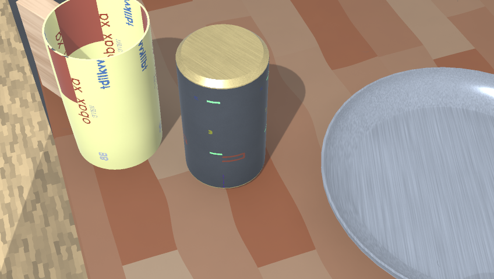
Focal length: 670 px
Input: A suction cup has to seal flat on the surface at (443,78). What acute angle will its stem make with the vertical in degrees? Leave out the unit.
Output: 55
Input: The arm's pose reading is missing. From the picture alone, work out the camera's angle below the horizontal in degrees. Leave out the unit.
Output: 50
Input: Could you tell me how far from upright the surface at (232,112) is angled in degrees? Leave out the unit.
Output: 0
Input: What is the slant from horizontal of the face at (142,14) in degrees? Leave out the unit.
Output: 90
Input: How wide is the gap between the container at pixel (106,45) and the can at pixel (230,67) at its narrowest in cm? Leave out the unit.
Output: 2.4
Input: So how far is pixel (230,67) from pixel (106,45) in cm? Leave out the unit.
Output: 13.8
